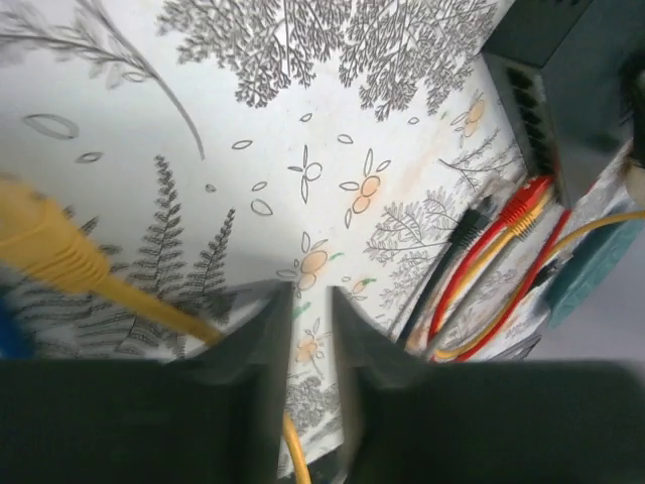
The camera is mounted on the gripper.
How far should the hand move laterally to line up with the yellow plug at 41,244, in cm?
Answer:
5.7 to the left
